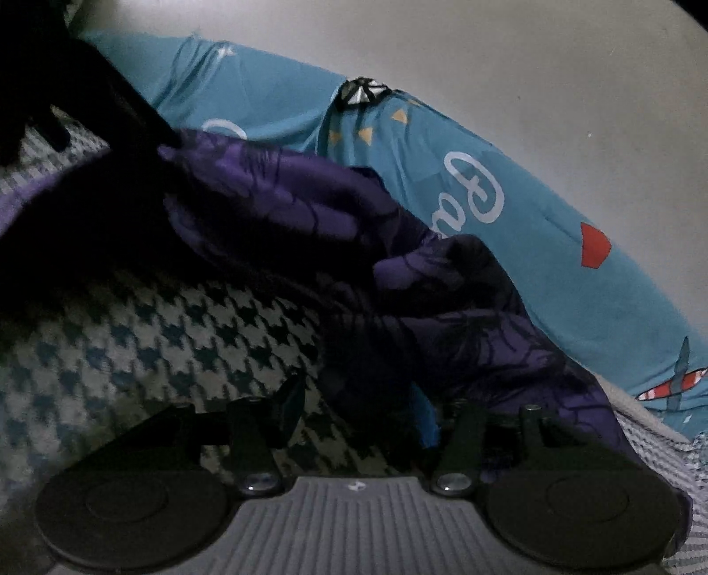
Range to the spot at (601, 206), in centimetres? Approximately 37.4 cm
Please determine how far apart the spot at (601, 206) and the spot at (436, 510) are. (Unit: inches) Approximately 20.2 in
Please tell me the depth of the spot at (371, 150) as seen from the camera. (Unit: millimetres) Approximately 322 mm
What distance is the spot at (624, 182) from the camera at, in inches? Approximately 13.6 in
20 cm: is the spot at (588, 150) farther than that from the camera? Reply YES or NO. YES
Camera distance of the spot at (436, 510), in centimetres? Approximately 4.8 cm
